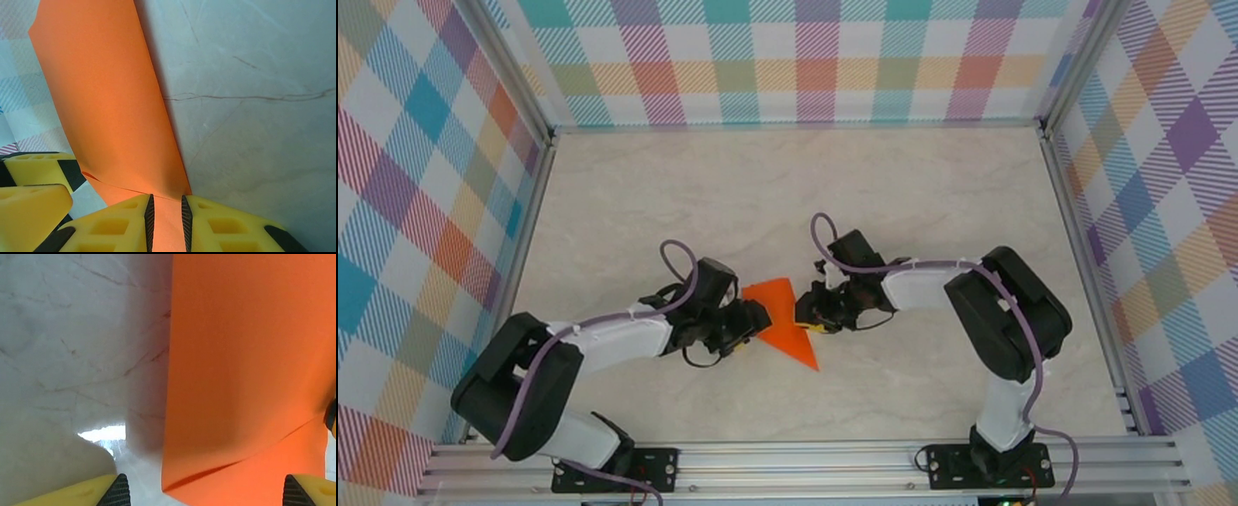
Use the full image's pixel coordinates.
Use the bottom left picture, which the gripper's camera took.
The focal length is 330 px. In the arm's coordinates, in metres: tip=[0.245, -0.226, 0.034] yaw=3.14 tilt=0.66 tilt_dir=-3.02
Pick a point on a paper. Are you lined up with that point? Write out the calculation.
Paper: pixel (275, 315)
Going straight down, the gripper lands at: (172, 461)
Error right in the image ~ 0.040 m
Error up in the image ~ 0.042 m
Image right, in the arm's axes = (cos(yaw), sin(yaw)) = (cos(3.14), sin(3.14)) = (-1.000, 0.002)
Image up, in the arm's axes = (-sin(yaw), cos(yaw)) = (-0.002, -1.000)
Move = error right * image right + error up * image up = 0.040 * (-1.000, 0.002) + 0.042 * (-0.002, -1.000) = (-0.040, -0.042) m
Target = tip + move = (0.245, -0.226) + (-0.040, -0.042) = (0.205, -0.268) m
Distance to move = sqrt((-0.040)**2 + (-0.042)**2) = 0.058 m
Lined up (within 0.02 m)? 0.058 >= 0.02, so no
